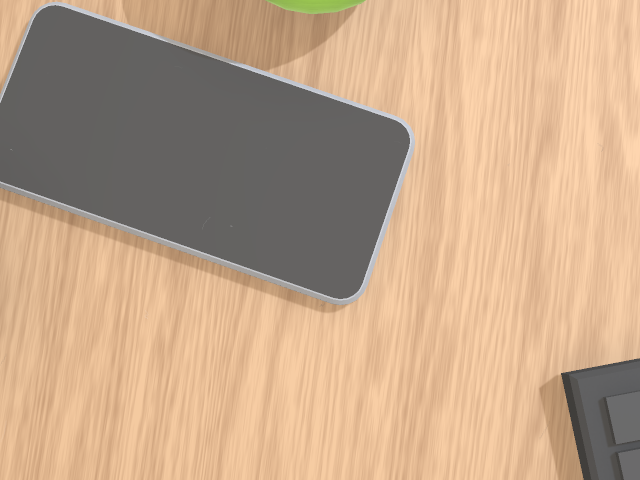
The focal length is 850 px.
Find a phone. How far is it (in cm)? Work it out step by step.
Location: (200, 152)
Opposite edges: (165, 244), (228, 59)
Size in pixels = sqrt((228 - 165)^2 + (244 - 59)^2) = 195 px
Real size: about 7.2 cm
Distance = focal length * real size / size in pixels = 850 * 7.2 / 195 = 31.4 cm
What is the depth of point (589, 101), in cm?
32.2
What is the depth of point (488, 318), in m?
0.314
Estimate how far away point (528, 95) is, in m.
0.322
